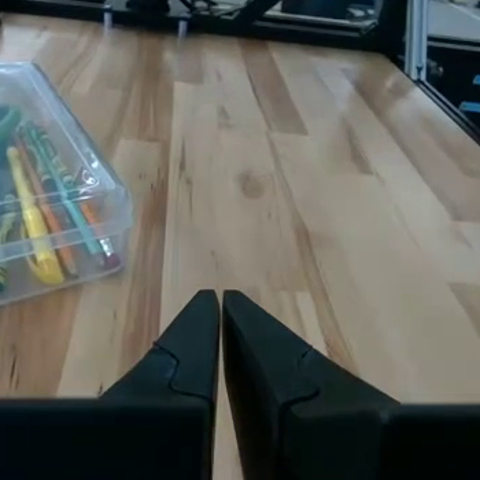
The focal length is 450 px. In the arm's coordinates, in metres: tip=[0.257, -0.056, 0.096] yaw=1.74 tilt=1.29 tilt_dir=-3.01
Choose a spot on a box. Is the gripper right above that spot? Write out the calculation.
Box: pixel (24, 231)
Spot straight below the gripper: below the image
Offset right in the image ≈ -0.085 m
Offset up in the image ≈ 0.105 m
Image right, in the arm's axes = (cos(yaw), sin(yaw)) = (cos(1.74), sin(1.74)) = (-0.168, 0.986)
Image up, in the arm's axes = (-sin(yaw), cos(yaw)) = (-0.986, -0.168)
Move = offset right × image right + offset up × image up = -0.085 × (-0.168, 0.986) + 0.105 × (-0.986, -0.168) = (-0.089, -0.101) m
New position = tip + move = (0.257, -0.056) + (-0.089, -0.101) = (0.168, -0.157) m
Distance to move = √((-0.089)² + (-0.101)²) = 0.135 m
Lined up (within 0.02 m)? 0.135 ≥ 0.02, so no
